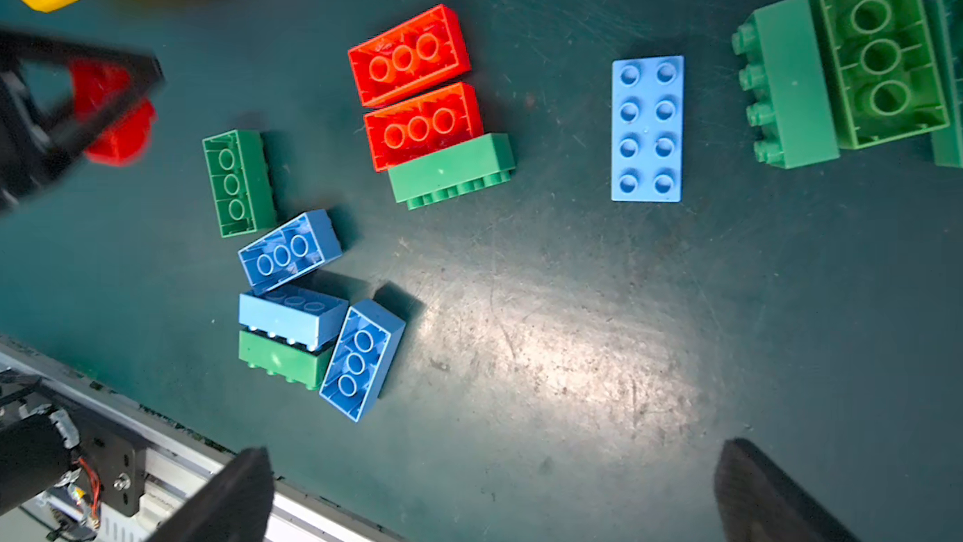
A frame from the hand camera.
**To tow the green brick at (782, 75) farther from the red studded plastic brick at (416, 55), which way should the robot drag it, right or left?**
right

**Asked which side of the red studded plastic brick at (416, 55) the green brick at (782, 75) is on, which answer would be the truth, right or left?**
right

